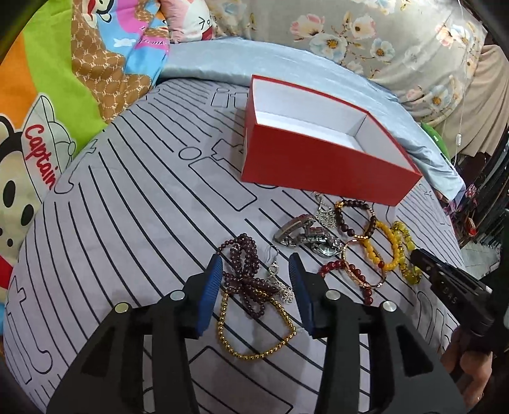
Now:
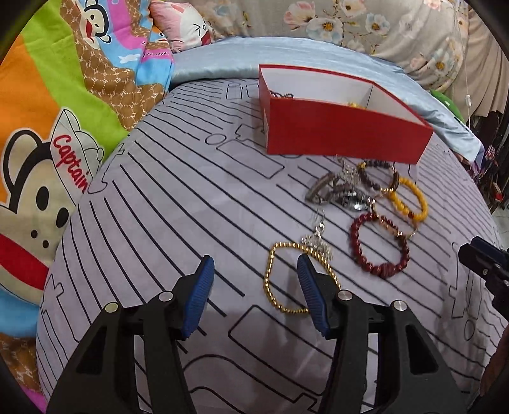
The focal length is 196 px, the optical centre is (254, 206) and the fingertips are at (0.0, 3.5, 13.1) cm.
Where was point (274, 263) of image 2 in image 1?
[229, 305]
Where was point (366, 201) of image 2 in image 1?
[337, 247]
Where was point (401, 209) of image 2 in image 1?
[372, 257]
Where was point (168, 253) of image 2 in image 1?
[124, 278]
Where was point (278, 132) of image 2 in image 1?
[256, 159]
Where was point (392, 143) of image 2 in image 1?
[375, 184]
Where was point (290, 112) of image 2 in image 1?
[272, 140]
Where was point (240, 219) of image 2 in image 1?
[201, 253]
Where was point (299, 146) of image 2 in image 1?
[277, 177]
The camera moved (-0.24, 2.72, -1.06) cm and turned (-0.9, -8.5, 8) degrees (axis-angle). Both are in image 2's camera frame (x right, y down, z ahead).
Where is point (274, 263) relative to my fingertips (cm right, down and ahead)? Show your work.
In image 1: (229, 305)
Lens distortion: too large to triangulate
Estimated depth ≈ 13.5 cm
Right of the camera = (x − centre x) × depth / focal length = (274 − 254) × 13.5 / 196 = 1.4 cm
Down from the camera = (y − centre y) × depth / focal length = (263 − 206) × 13.5 / 196 = 3.9 cm
From the fingertips = (right, down, depth) − fingertips = (1.4, 3.9, 13.5) − (0.0, 3.5, 13.1) = (1.4, 0.4, 0.4) cm
Is that point where the fingertips would close? yes
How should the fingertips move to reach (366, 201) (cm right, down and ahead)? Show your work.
In image 1: (337, 247)
Lens distortion: too large to triangulate
Estimated depth ≈ 16.3 cm
Right of the camera ≈ 10.5 cm
Down from the camera ≈ -0.5 cm
From the fingertips = (right, down, depth) − fingertips = (10.5, -0.5, 16.3) − (0.0, 3.5, 13.1) = (10.5, -4.0, 3.2) cm
Is that point where the fingertips would close? no
